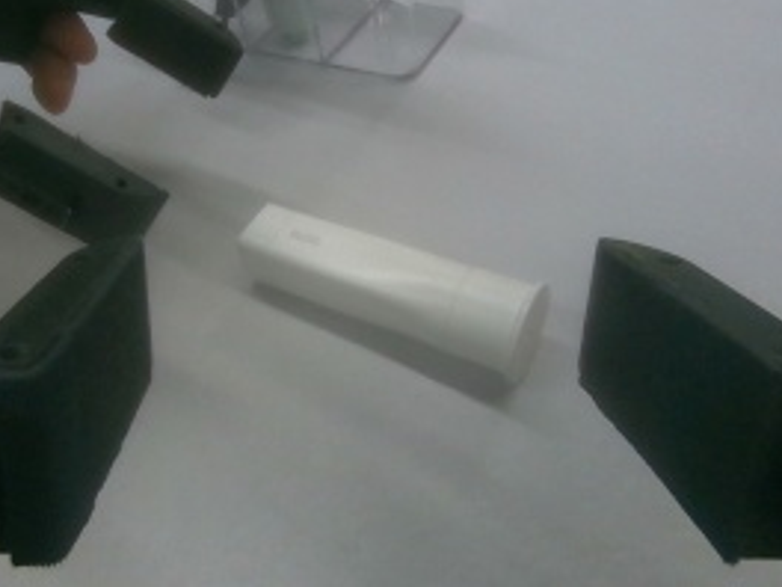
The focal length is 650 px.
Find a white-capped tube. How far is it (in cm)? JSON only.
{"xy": [448, 303], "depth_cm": 16.3}
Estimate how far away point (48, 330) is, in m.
0.070
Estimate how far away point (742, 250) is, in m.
0.184
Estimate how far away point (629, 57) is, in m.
0.253
